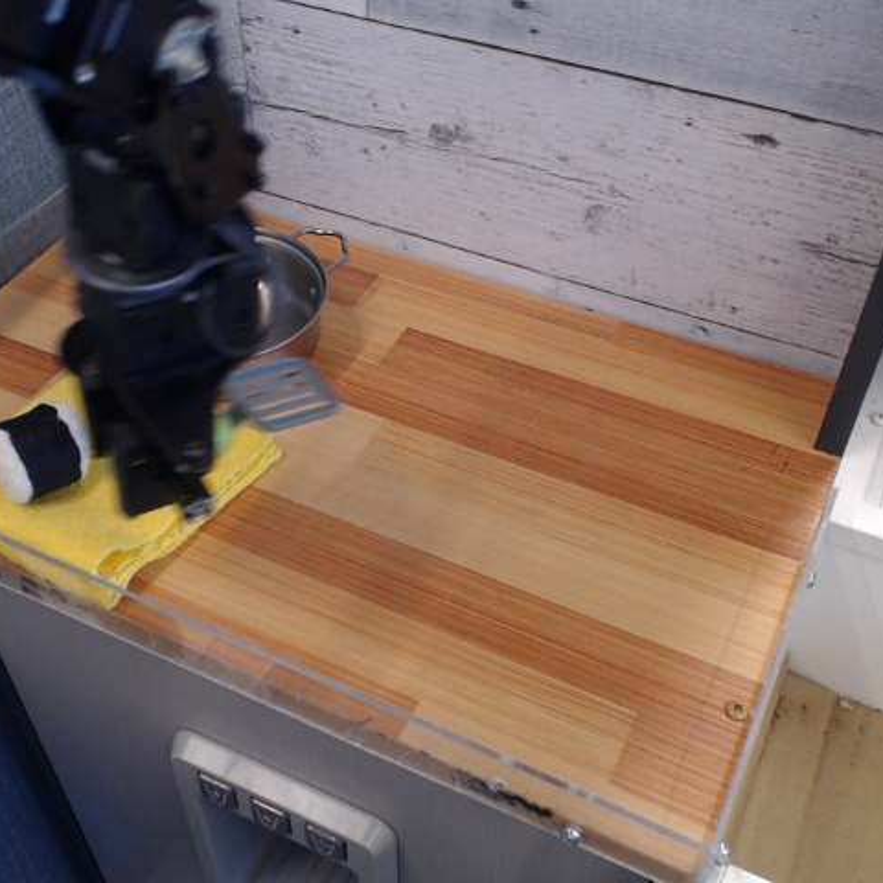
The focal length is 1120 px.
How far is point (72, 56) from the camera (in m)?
0.229
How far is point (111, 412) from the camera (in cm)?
39.3
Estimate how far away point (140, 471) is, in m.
0.353
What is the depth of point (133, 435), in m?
0.347
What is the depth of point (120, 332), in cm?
32.3
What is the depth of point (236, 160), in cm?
30.1
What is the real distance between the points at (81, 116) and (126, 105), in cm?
5.4
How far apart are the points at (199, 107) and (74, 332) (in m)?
0.125
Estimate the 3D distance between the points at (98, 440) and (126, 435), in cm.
5.9
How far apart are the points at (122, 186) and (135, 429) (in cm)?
8.8
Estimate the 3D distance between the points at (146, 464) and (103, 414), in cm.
5.0
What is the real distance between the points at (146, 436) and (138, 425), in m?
0.005
